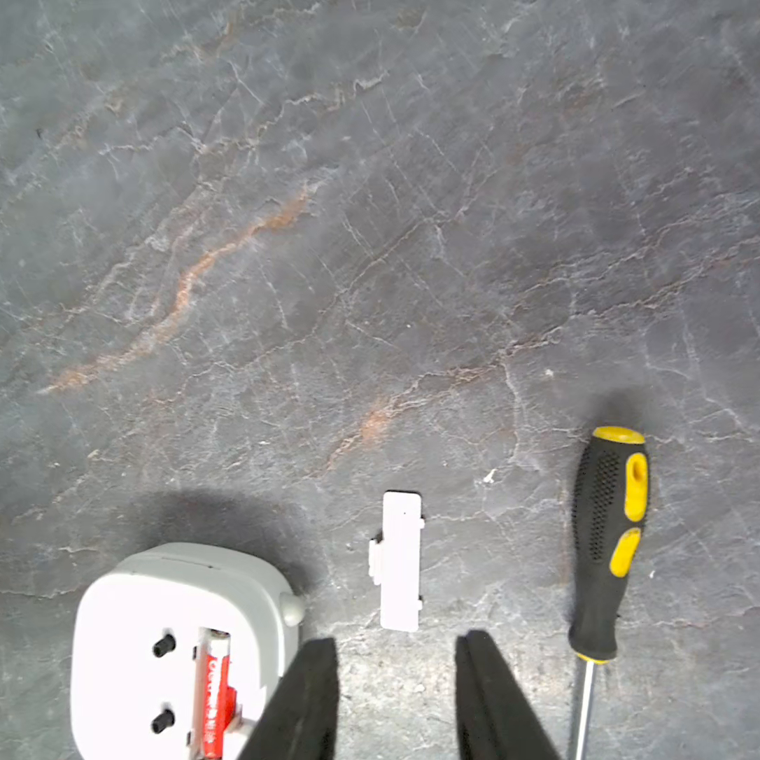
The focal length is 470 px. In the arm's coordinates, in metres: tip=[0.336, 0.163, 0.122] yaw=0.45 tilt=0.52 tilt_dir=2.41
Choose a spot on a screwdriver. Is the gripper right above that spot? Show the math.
Screwdriver: pixel (603, 553)
Going straight down, the gripper lands at: (454, 534)
Offset right in the image ~ 0.057 m
Offset up in the image ~ 0.001 m
Image right, in the arm's axes = (cos(yaw), sin(yaw)) = (cos(0.45), sin(0.45)) = (0.900, 0.435)
Image up, in the arm's axes = (-sin(yaw), cos(yaw)) = (-0.435, 0.900)
Move = offset right * image right + offset up * image up = 0.057 * (0.900, 0.435) + 0.001 * (-0.435, 0.900) = (0.051, 0.026) m
New position = tip + move = (0.336, 0.163) + (0.051, 0.026) = (0.387, 0.189) m
Distance to move = sqrt(0.051**2 + 0.026**2) = 0.057 m
Lined up (within 0.02 m)? 0.057 >= 0.02, so no
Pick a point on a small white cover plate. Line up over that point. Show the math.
Small white cover plate: pixel (401, 560)
Going straight down, the gripper lands at: (454, 534)
Offset right in the image ~ -0.024 m
Offset up in the image ~ -0.012 m
Image right, in the arm's axes = (cos(yaw), sin(yaw)) = (cos(0.45), sin(0.45)) = (0.900, 0.435)
Image up, in the arm's axes = (-sin(yaw), cos(yaw)) = (-0.435, 0.900)
Move = offset right * image right + offset up * image up = -0.024 * (0.900, 0.435) + (-0.012) * (-0.435, 0.900) = (-0.016, -0.021) m
New position = tip + move = (0.336, 0.163) + (-0.016, -0.021) = (0.320, 0.142) m
Distance to move = sqrt((-0.016)**2 + (-0.021)**2) = 0.026 m
Already lined up (within 0.02 m)? 0.026 >= 0.02, so no
